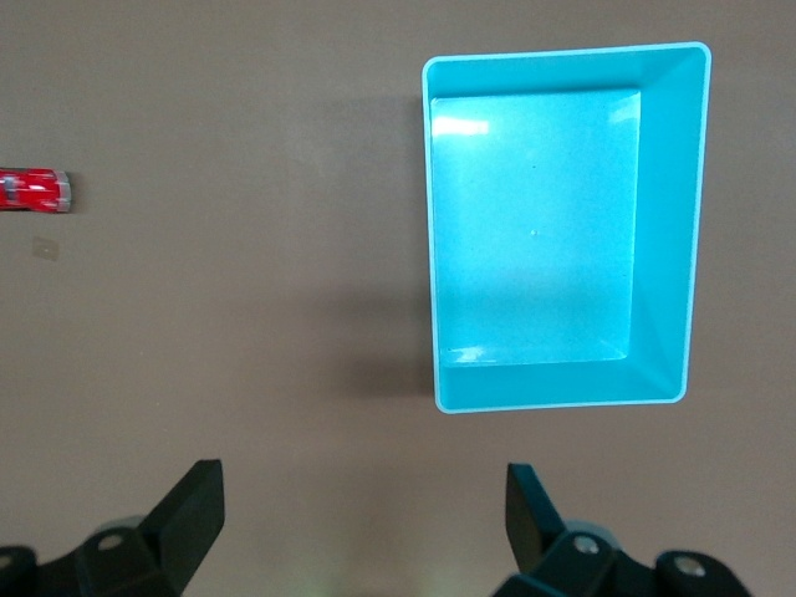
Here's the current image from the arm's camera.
Q1. Estimate how far from the lens the blue box is. Give it in millimeters.
A1. 509 mm

Q2. Could you tell me the width of the blue box in millimeters?
A2. 256 mm

Q3. Could you estimate how far the red beetle toy is from the camera in millimeters?
A3. 496 mm

